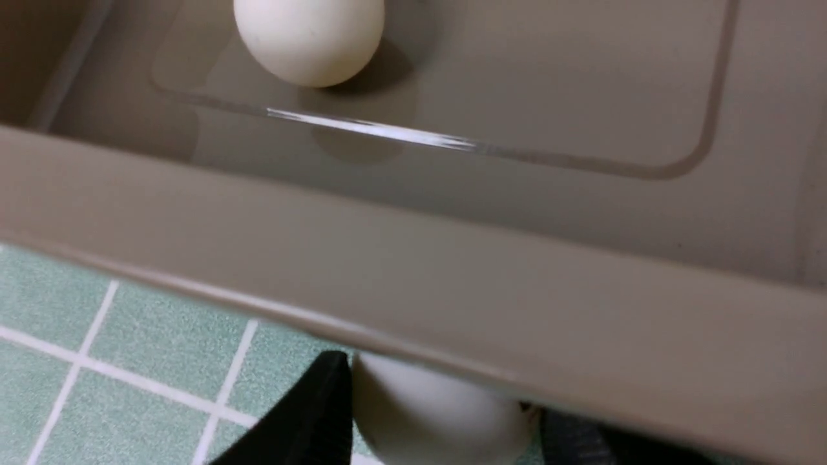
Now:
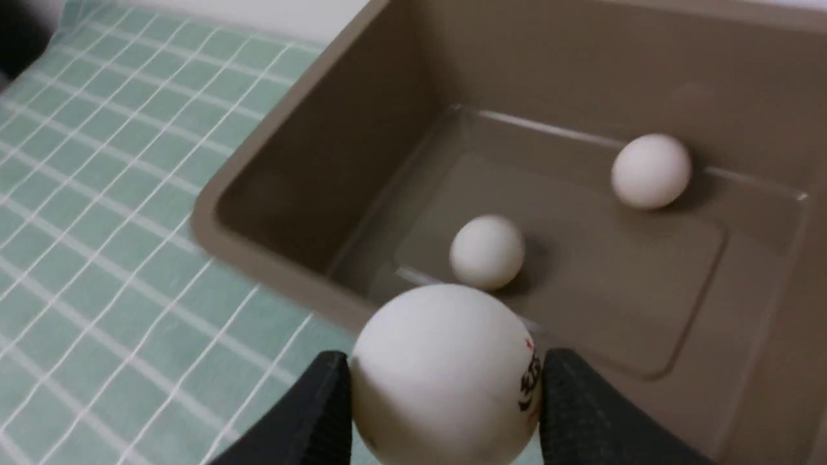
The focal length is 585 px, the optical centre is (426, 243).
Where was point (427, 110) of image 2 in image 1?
out of view
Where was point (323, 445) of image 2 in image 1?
on the gripper
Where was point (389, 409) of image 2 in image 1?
moved
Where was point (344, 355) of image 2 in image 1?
on the gripper
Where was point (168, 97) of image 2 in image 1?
out of view
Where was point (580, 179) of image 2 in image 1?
out of view
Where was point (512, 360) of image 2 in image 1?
moved
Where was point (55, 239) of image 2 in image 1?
out of view
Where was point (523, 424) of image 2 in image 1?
on the gripper
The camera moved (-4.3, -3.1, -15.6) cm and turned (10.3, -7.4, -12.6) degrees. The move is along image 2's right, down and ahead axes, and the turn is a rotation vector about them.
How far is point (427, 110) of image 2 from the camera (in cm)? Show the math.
Same point in image 1: out of view, so can't triangulate
Estimated depth ≈ 41.0 cm
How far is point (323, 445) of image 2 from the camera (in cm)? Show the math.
Same point in image 1: it moves with the camera, so can't triangulate
Estimated depth ≈ 9.3 cm
